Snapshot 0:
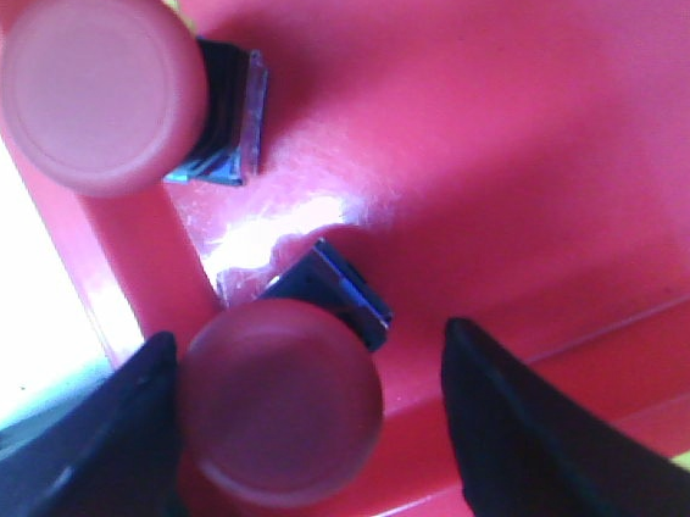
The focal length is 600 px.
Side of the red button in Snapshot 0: left.
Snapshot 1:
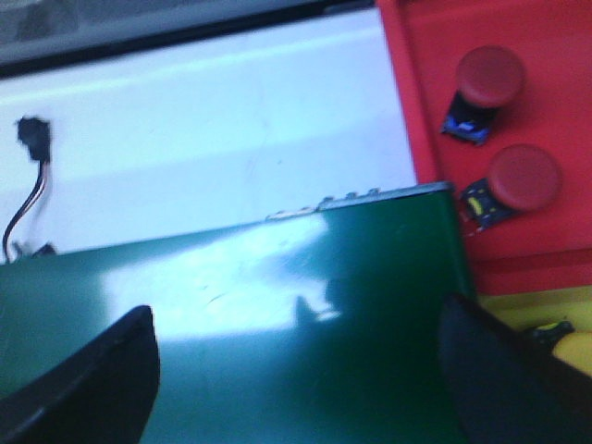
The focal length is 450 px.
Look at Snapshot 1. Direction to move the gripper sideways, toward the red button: right.
